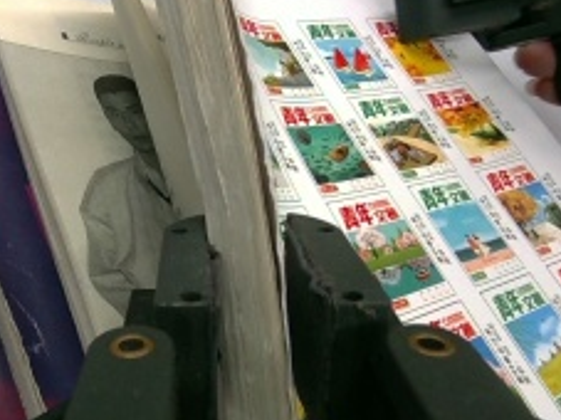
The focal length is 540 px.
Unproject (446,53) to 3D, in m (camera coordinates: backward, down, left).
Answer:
(-0.238, -0.066, -0.068)

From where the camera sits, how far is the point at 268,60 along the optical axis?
0.190 metres

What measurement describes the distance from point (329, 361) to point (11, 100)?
0.360 feet

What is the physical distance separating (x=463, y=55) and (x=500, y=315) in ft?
0.385

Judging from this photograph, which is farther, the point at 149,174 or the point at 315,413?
the point at 149,174

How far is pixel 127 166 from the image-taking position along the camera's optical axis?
0.445ft

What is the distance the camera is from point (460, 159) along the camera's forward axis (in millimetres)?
205

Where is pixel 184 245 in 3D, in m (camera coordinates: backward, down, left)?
(-0.093, 0.006, 0.017)

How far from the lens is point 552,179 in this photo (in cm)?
22.3

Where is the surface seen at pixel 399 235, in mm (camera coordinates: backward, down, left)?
(-173, 8, -36)

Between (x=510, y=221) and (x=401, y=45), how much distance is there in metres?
0.081

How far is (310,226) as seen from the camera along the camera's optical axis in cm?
10.7

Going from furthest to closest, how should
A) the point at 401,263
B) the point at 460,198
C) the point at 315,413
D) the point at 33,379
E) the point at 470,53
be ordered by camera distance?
the point at 470,53, the point at 460,198, the point at 401,263, the point at 33,379, the point at 315,413

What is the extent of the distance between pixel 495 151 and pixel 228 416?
0.164 meters

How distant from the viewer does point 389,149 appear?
19.2 centimetres

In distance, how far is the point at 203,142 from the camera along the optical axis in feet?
0.325

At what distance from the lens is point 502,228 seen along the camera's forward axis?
0.196 metres

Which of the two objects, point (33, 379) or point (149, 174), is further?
point (149, 174)

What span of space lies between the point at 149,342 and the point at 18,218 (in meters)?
0.073

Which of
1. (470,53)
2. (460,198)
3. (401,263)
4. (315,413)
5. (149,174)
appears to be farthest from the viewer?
(470,53)

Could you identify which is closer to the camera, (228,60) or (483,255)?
(228,60)

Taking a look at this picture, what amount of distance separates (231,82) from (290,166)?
7.3 centimetres

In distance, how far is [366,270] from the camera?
8.9 centimetres
